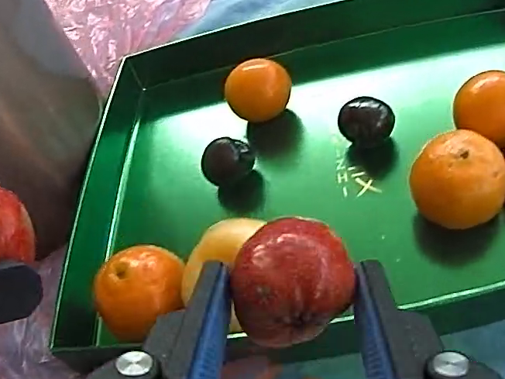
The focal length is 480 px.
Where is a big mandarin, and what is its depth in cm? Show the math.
Position in the image: (457, 180)
Edges: (439, 135), (478, 225)
Size in the image = √((478 − 439)² + (225 − 135)²) = 98 px
Physical size ≈ 4.2 cm
Depth = focal length × physical size ÷ size in the image = 480 × 4.2 ÷ 98 = 20.6 cm
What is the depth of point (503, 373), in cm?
15.7
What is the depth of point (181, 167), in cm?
27.9
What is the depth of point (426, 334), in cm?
9.0
